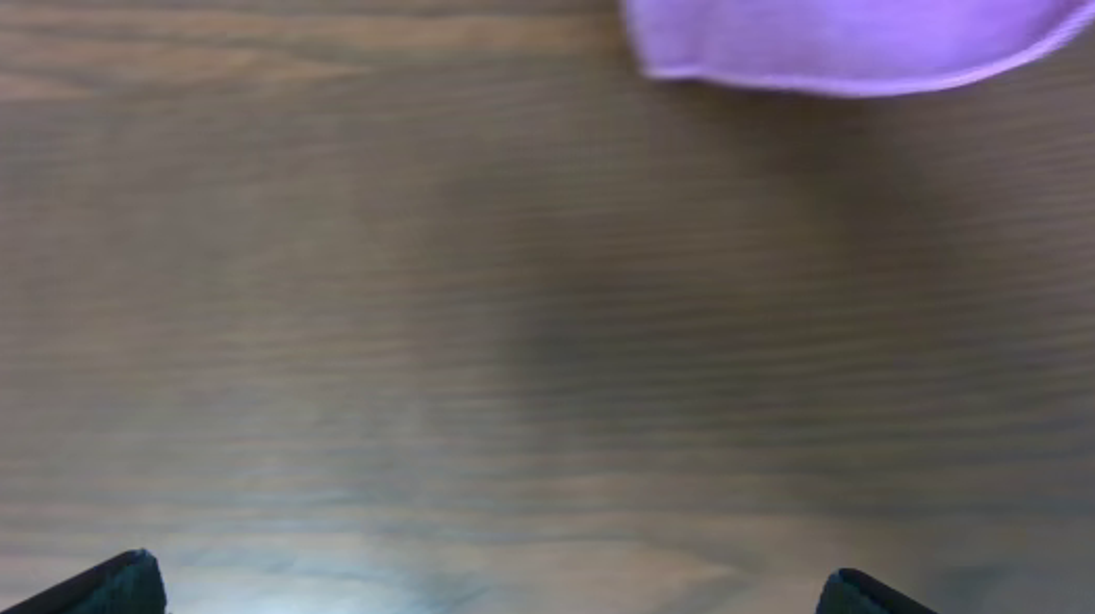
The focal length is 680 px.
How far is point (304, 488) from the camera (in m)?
0.216
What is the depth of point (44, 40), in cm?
25.1
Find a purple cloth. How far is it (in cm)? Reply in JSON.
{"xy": [837, 48], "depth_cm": 21.9}
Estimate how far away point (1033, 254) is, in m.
0.219
